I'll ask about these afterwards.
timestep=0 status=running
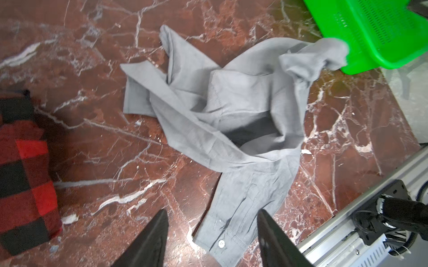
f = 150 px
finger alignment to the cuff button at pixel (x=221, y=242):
1.7 centimetres right / 21.4 centimetres down.
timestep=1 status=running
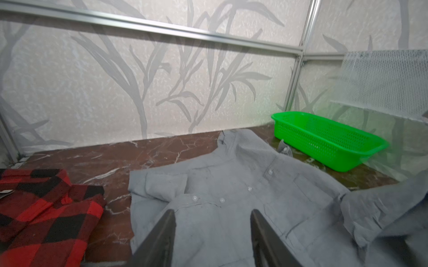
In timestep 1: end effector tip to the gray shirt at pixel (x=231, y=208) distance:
28.1 centimetres.
